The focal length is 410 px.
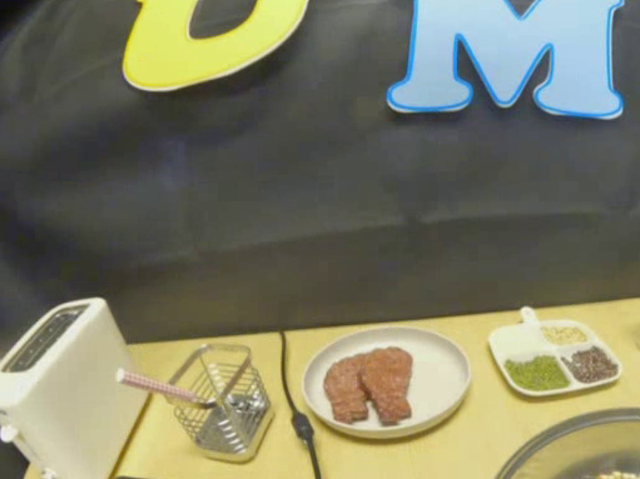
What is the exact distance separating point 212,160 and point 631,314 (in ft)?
2.51

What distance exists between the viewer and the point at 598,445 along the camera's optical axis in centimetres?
24.2

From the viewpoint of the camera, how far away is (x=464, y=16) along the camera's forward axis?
1.717ft

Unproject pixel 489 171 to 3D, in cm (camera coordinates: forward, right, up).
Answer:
(57.5, 25.0, 12.6)

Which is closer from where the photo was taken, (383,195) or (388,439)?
(388,439)

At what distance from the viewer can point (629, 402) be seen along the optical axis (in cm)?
33.5

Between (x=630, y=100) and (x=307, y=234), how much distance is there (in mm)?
603

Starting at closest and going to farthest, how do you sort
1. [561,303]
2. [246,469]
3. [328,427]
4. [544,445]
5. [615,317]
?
[544,445]
[246,469]
[328,427]
[615,317]
[561,303]

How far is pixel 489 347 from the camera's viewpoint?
1.735 ft

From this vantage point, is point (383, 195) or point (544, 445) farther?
point (383, 195)

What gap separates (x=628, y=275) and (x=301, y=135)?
25.18 inches

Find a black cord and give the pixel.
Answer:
[298,418]

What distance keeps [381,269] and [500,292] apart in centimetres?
20.8

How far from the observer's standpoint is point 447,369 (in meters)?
0.49

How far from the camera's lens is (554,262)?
1.936 ft

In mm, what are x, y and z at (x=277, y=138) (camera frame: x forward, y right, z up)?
(598, -75, 174)

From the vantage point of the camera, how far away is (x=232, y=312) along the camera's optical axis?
0.68 m

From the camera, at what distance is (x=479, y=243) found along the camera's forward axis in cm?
60.2
